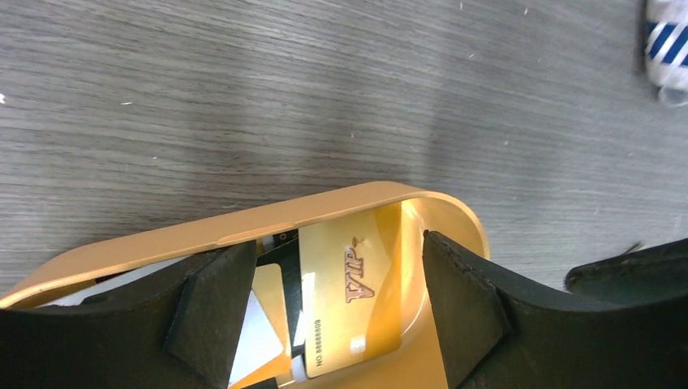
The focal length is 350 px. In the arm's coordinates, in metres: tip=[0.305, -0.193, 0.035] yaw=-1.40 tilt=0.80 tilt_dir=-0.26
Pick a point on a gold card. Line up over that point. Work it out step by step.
Gold card: pixel (350, 245)
Going straight down, the gripper lands at: (328, 232)
Error right in the image ≈ 0.011 m
Error up in the image ≈ -0.008 m
Image right, in the arm's axes = (cos(yaw), sin(yaw)) = (cos(-1.40), sin(-1.40)) = (0.170, -0.985)
Image up, in the arm's axes = (-sin(yaw), cos(yaw)) = (0.985, 0.170)
Move = error right × image right + error up × image up = 0.011 × (0.170, -0.985) + (-0.008) × (0.985, 0.170) = (-0.006, -0.012) m
New position = tip + move = (0.305, -0.193) + (-0.006, -0.012) = (0.299, -0.205) m
Length of the move = √((-0.006)² + (-0.012)²) = 0.013 m
Lined up before the move (within 0.02 m)? 0.013 < 0.02, so yes
